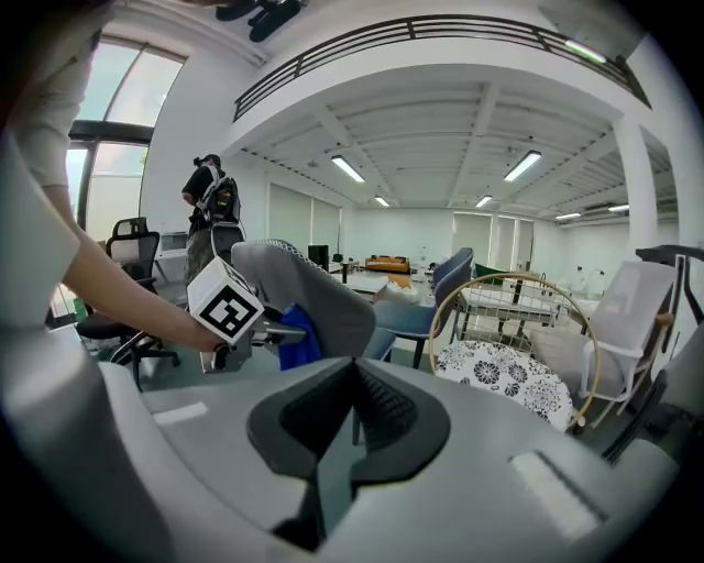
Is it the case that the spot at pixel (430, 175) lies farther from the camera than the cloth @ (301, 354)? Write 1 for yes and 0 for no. 1
